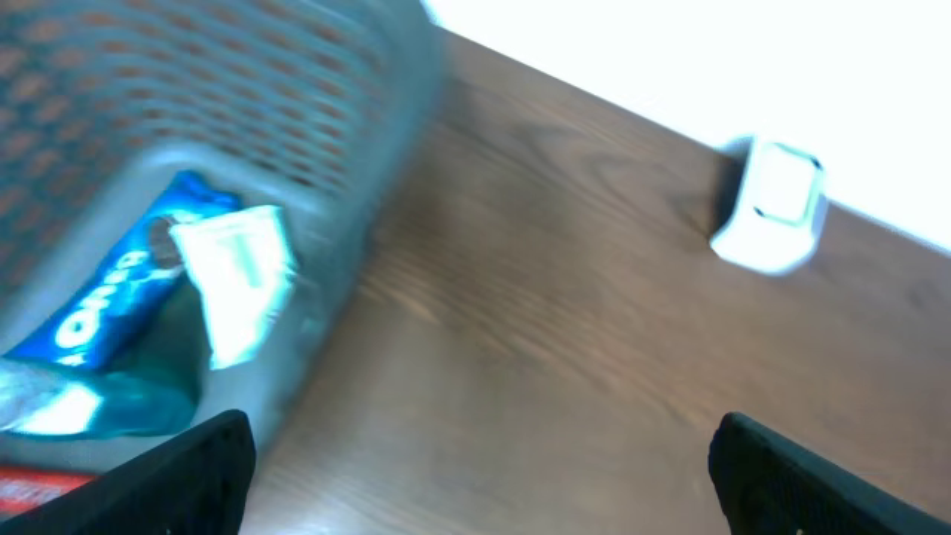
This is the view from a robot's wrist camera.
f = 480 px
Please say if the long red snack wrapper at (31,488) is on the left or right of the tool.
left
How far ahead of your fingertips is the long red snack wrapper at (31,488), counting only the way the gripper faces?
6.5 inches
